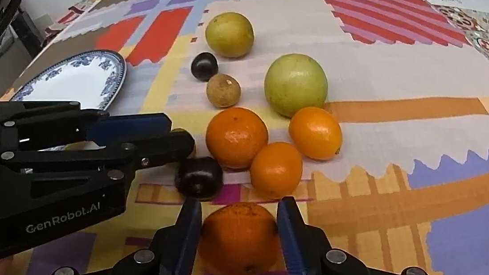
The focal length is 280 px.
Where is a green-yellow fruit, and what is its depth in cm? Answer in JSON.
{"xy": [295, 82], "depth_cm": 18.6}
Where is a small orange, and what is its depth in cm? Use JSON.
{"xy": [236, 134], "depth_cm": 16.5}
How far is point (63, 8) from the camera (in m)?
1.50
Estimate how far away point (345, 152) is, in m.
0.18
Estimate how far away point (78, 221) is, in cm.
8.8
